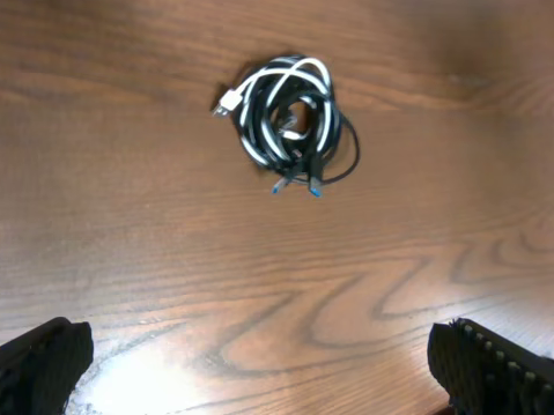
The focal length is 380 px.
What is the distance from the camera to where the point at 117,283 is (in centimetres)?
28.2

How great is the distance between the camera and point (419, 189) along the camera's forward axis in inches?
18.13

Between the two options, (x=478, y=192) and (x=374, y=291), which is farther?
(x=478, y=192)

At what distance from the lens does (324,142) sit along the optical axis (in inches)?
13.88

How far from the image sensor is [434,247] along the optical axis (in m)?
0.472

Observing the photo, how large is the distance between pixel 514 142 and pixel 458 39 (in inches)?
7.17

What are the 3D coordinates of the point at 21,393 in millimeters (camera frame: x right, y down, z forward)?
(-51, 37, 73)

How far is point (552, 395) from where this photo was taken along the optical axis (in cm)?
6.4

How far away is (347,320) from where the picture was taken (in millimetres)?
397

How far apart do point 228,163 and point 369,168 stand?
0.169 meters

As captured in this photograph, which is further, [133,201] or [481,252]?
[481,252]

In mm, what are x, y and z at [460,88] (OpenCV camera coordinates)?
(246, -160, 510)

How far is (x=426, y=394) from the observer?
17.97 inches

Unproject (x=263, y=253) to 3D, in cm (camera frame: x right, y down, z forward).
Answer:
(-1.3, 4.3, 34.8)

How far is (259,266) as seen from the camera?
0.345m

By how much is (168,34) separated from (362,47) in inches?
8.62

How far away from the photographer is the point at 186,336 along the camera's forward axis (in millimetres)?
309

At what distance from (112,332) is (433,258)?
37.2 cm

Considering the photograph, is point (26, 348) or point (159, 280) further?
point (159, 280)

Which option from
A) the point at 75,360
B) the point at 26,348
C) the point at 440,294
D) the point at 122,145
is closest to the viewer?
the point at 26,348

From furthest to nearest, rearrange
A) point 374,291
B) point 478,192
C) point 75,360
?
1. point 478,192
2. point 374,291
3. point 75,360

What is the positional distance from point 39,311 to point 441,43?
53.1cm

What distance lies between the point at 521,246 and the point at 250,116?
484 mm
